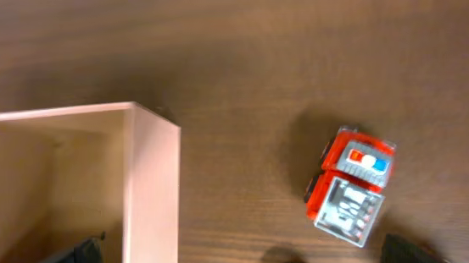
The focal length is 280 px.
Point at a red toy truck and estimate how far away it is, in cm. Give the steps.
Location: (343, 197)
Opposite edges: (323, 172), (383, 198)
Size in the image = √((383 - 323)² + (198 - 172)²) = 65 px
Real size ≈ 5.2 cm
Depth = focal length · real size / size in the image = 280 · 5.2 / 65 = 22.4 cm
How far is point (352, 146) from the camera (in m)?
0.228
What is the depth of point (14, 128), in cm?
31.2
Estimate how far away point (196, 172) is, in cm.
32.6
